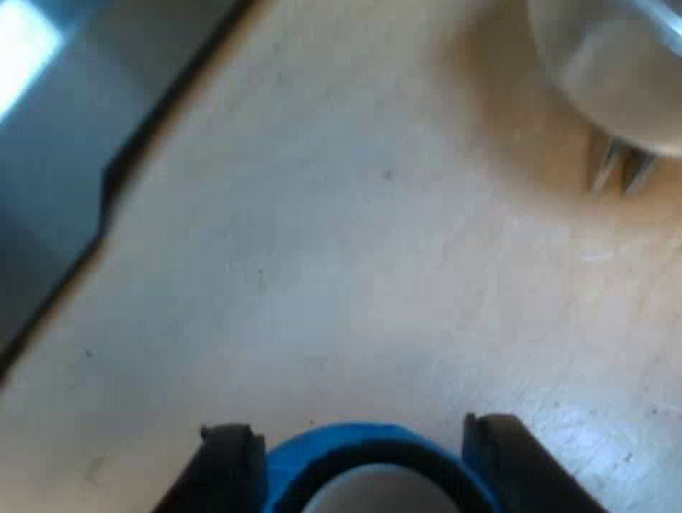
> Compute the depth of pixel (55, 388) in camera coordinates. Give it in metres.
0.177 metres
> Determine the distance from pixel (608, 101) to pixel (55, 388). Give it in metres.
0.119 metres
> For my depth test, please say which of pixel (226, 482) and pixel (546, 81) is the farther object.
pixel (546, 81)
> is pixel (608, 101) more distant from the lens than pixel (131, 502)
nope
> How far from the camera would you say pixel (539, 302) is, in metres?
0.177 metres
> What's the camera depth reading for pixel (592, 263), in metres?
0.178 metres
